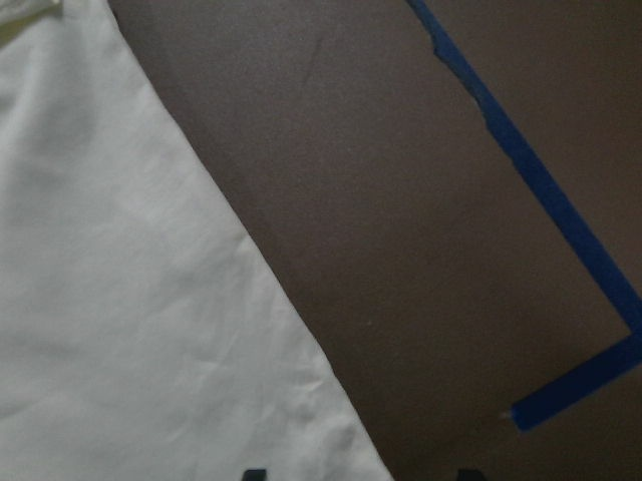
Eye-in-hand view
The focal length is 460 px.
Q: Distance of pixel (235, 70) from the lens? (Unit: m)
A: Around 0.206 m.
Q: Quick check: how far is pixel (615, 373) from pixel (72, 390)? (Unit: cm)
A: roughly 20.3 cm
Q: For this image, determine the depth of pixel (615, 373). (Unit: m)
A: Close to 0.166 m.
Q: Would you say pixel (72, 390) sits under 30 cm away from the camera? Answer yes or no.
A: Yes
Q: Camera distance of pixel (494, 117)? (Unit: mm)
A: Estimated at 191 mm.
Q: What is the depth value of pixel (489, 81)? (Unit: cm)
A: It's 19.4 cm away.
